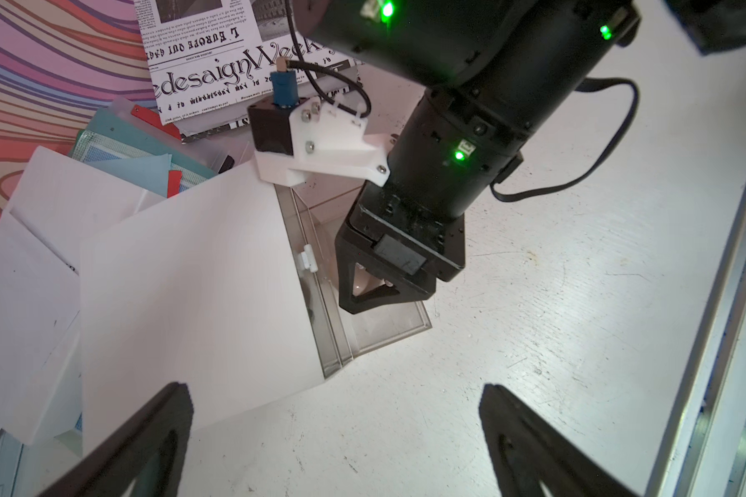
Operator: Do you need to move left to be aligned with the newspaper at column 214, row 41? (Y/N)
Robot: Y.
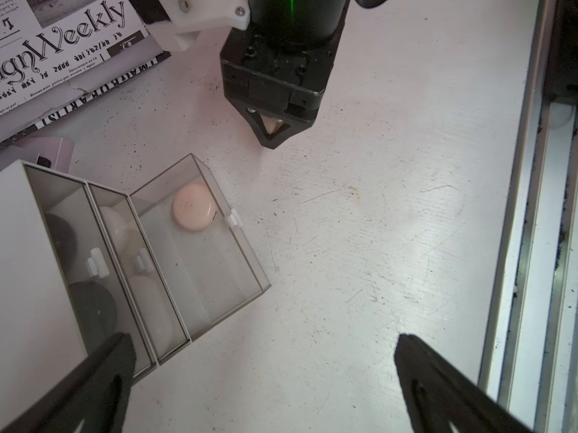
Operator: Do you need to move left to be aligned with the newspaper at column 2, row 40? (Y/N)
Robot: Y.
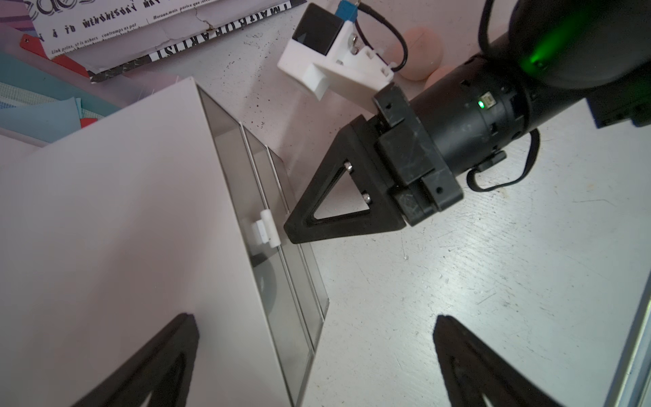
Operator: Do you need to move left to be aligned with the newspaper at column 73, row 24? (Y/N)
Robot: Y.
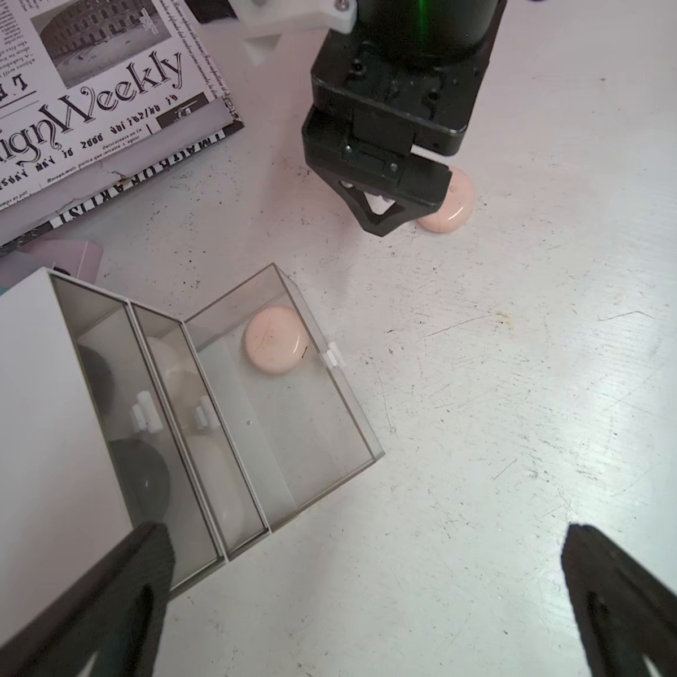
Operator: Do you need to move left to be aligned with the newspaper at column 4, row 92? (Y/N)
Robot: Y.
